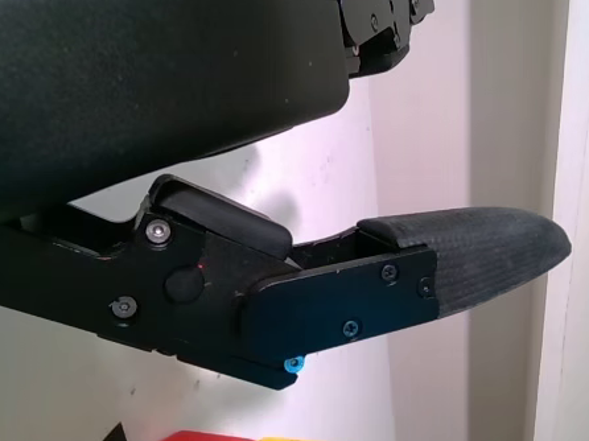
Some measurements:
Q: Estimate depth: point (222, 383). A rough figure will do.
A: Approx. 28 cm.
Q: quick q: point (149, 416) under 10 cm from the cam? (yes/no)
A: No.
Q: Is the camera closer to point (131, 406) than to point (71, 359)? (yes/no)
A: No.
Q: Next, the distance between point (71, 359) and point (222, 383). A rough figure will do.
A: Approx. 11 cm.
